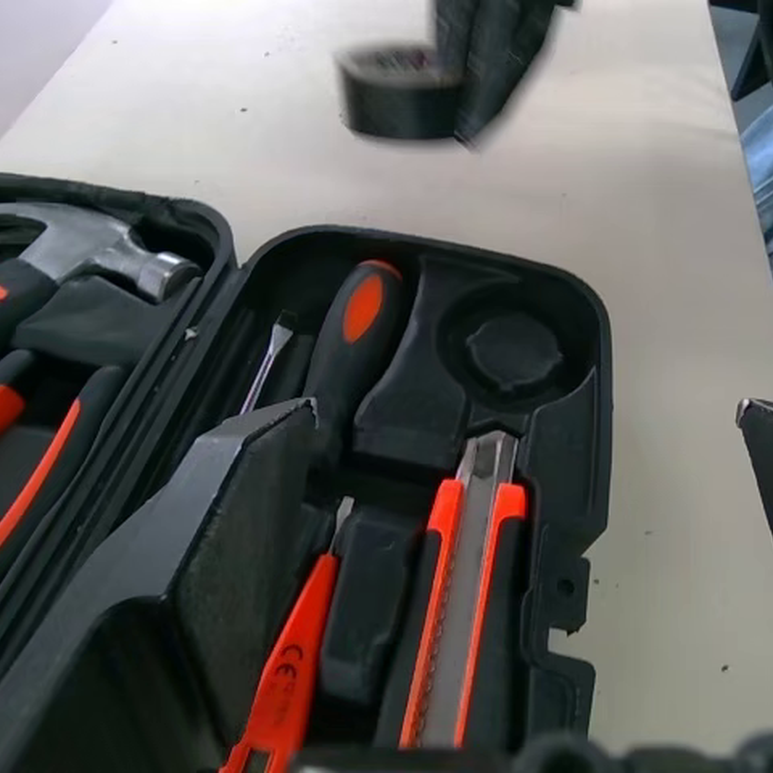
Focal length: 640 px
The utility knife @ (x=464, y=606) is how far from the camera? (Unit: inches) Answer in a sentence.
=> Its depth is about 6.9 inches.
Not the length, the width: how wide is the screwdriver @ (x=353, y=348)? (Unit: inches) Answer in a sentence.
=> I'd estimate 0.9 inches.
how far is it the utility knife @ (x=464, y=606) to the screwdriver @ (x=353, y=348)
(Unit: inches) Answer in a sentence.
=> They're about 3.7 inches apart.
